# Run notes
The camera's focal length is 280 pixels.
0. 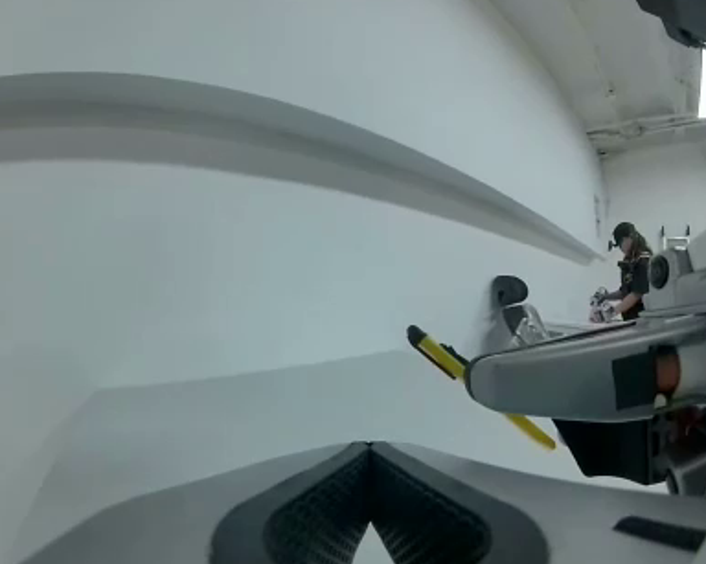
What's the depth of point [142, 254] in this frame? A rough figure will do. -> 62 cm.
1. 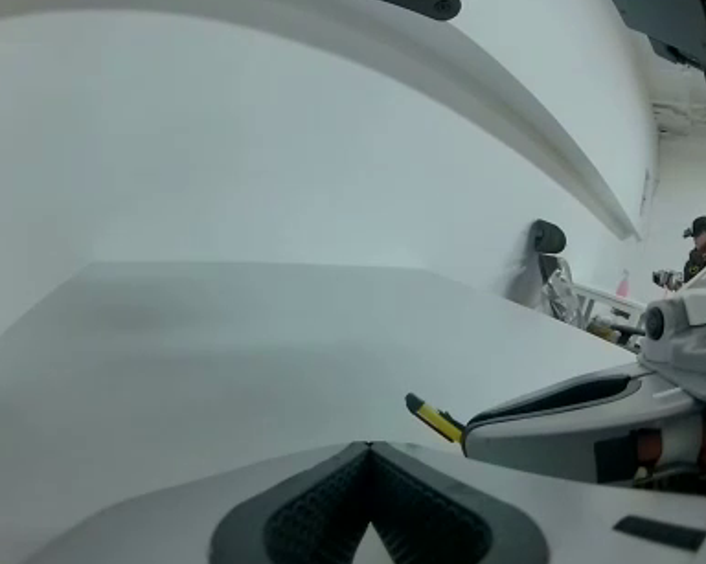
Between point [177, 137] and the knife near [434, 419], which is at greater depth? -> Point [177, 137].
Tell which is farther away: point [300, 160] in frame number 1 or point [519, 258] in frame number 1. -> Point [519, 258] in frame number 1.
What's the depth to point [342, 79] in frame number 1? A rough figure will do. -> 69 cm.
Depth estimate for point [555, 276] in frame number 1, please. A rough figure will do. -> 117 cm.
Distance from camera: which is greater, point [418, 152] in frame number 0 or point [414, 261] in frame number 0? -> Point [414, 261] in frame number 0.
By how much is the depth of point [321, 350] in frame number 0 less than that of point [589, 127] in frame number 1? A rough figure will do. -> 23 cm.
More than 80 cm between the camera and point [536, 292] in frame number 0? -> Yes.
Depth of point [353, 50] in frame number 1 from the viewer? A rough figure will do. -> 68 cm.
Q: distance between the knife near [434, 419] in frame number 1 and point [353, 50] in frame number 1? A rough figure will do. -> 92 cm.
